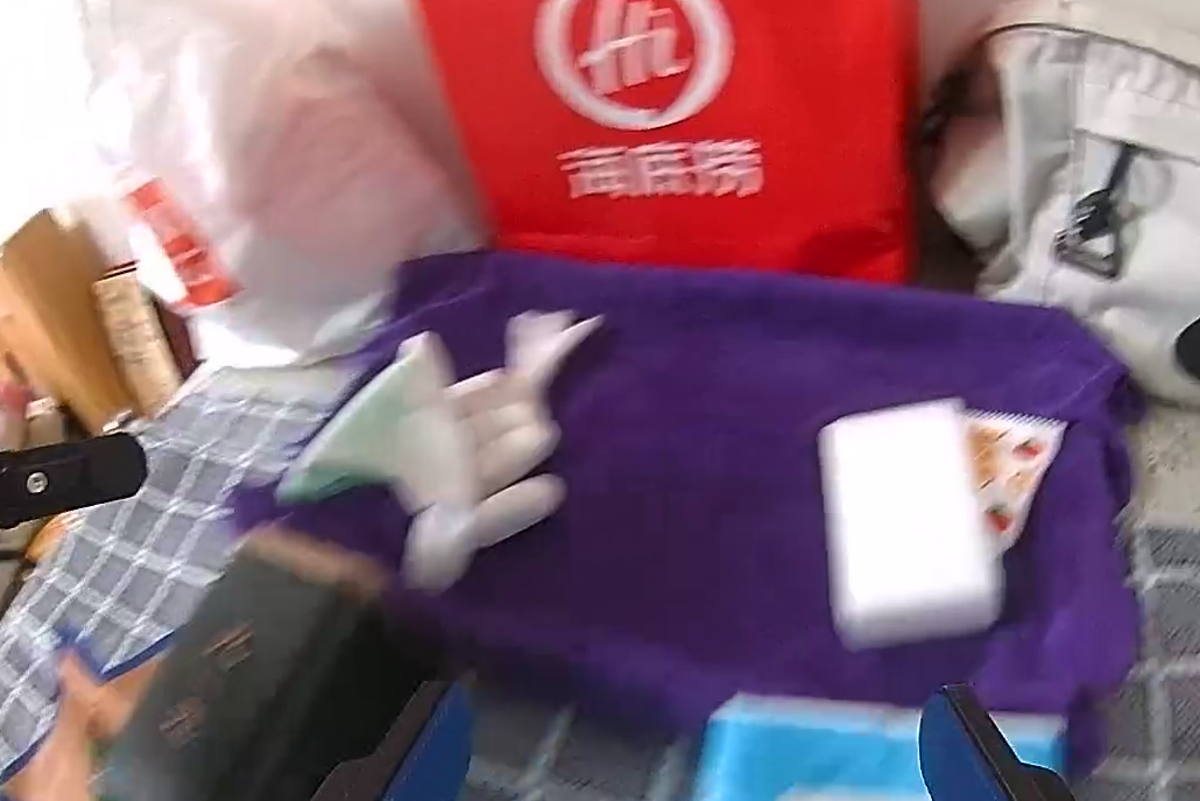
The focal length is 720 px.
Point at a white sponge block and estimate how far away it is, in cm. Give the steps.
Location: (904, 517)
Opposite edges: (827, 535), (981, 513)
Size in the image = sqrt((981 - 827)^2 + (535 - 513)^2) = 156 px
Physical size: about 5.2 cm
Distance from the camera = focal length * physical size / size in the image = 720 * 5.2 / 156 = 24.0 cm
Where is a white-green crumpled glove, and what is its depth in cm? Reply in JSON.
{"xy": [473, 435], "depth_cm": 29.2}
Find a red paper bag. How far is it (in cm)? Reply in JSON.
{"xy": [671, 39], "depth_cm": 25.8}
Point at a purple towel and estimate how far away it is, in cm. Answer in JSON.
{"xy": [741, 505], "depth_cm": 28.5}
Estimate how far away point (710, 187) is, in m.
0.312
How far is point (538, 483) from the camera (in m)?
0.283
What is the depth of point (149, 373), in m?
0.689
